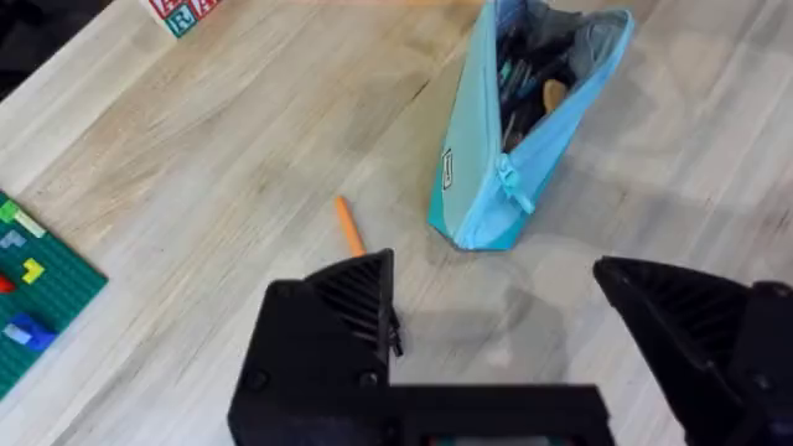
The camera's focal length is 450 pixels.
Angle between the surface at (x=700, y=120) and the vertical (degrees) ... 90°
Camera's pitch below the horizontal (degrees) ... 74°
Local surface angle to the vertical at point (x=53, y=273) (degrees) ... 87°
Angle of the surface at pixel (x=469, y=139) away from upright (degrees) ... 20°
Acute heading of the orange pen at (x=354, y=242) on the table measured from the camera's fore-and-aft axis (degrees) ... 25°
